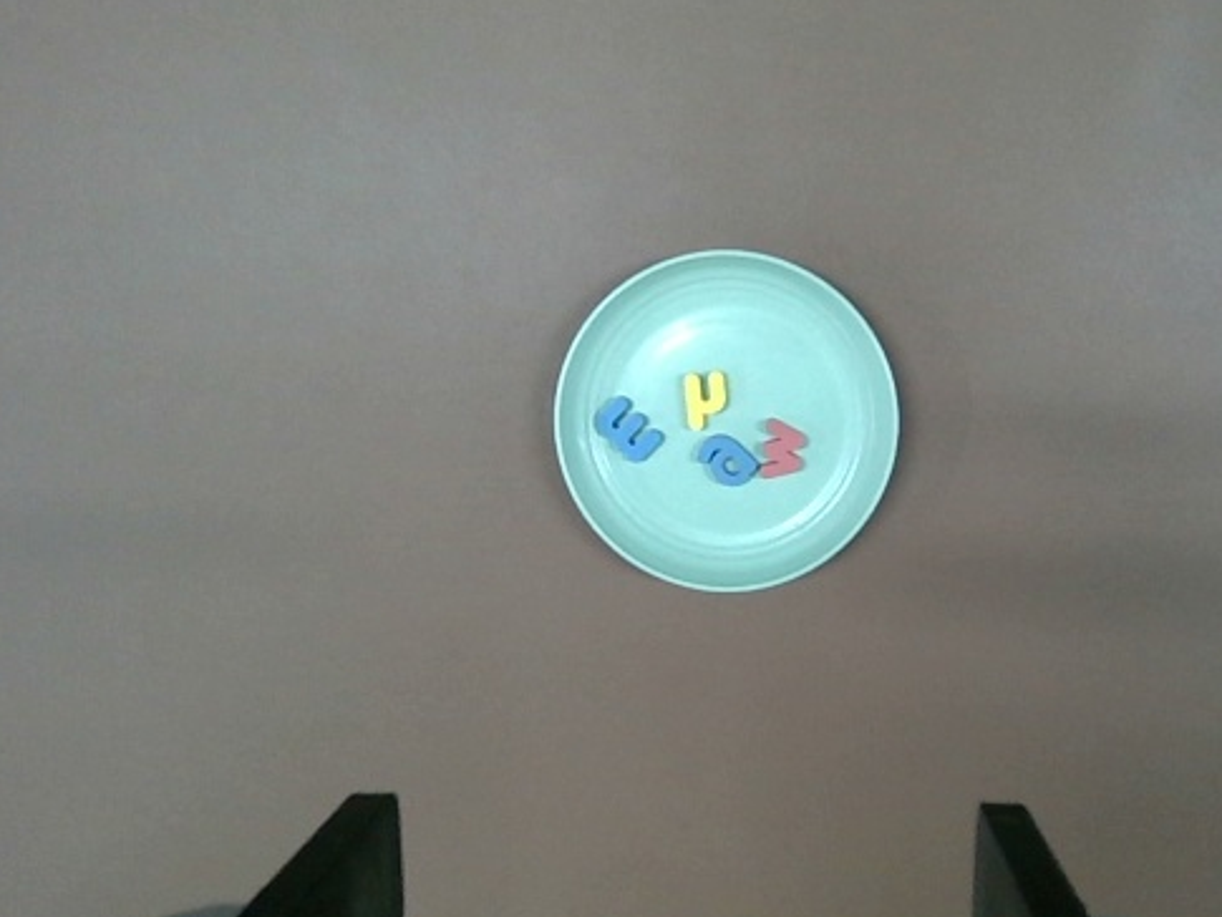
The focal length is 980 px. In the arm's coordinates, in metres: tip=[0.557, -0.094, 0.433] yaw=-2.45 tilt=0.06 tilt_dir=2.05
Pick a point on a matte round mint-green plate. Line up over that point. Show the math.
Matte round mint-green plate: at (706, 495)
Spot straight below the gripper: (744, 478)
Gap right in the image ≈ -0.023 m
Gap up in the image ≈ -0.011 m
Image right, in the arm's axes = (cos(yaw), sin(yaw)) = (cos(-2.45), sin(-2.45)) = (-0.770, -0.638)
Image up, in the arm's axes = (-sin(yaw), cos(yaw)) = (0.638, -0.770)
Move = gap right × image right + gap up × image up = -0.023 × (-0.770, -0.638) + (-0.011) × (0.638, -0.770) = (0.011, 0.023) m
Goal = tip + move = (0.557, -0.094) + (0.011, 0.023) = (0.568, -0.071) m
Distance to move = √(0.011² + 0.023²) = 0.025 m
Lined up already (within 0.02 m)? 0.025 ≥ 0.02, so no
